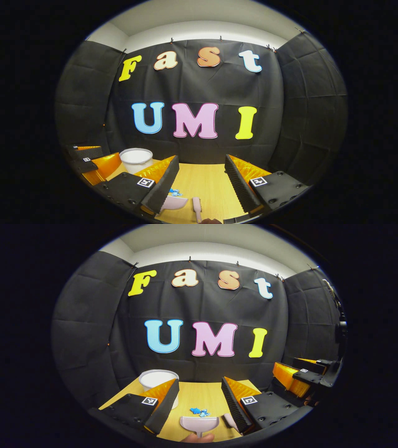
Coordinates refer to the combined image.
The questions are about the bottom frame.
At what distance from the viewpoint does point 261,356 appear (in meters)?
0.675

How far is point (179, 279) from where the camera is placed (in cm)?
63.5

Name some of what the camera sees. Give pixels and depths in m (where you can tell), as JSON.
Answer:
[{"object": "pink broom", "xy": [230, 420]}, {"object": "wooden desk", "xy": [195, 395], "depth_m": 0.528}, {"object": "white garbage bin", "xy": [158, 378], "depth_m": 0.462}, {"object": "pale pink dustpan", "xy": [199, 423]}]

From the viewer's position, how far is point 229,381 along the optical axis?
121mm

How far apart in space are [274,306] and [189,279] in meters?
0.748

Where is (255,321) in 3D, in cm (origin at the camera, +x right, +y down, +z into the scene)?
(43.3, -13.5, 66.2)

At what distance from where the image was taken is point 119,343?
0.628 m

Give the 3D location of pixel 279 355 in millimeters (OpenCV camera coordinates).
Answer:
(701, 175, 644)

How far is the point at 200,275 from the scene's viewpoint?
647 mm

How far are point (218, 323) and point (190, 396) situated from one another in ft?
1.872

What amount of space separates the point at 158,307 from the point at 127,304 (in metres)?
0.320

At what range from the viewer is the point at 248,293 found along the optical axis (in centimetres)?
65.7

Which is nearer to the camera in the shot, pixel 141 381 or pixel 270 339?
pixel 141 381

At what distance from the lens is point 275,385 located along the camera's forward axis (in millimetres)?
611

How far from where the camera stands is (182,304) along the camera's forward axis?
25.57 inches

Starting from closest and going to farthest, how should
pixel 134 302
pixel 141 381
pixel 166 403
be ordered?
pixel 166 403, pixel 141 381, pixel 134 302

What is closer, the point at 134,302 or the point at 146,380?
the point at 146,380

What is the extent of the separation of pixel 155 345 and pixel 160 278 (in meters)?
0.611
